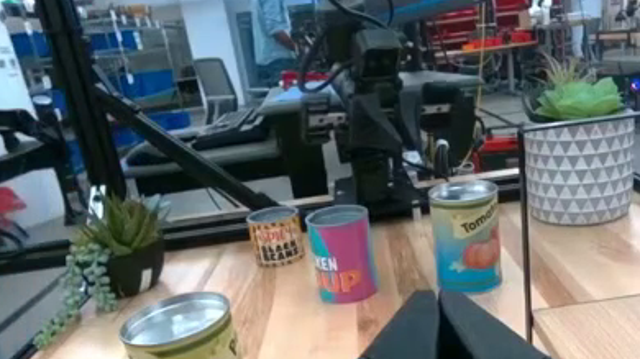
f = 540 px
<question>Find the true width of the white plant pot. Use metres.</question>
<answer>0.125 m</answer>
<question>Say which is more distant from the camera: the blue can seen at <463, 202> or the white plant pot.</question>
<answer>The white plant pot</answer>
<question>What's the depth to the green can seen at <178, 335> in metres?</question>
<answer>0.318 m</answer>
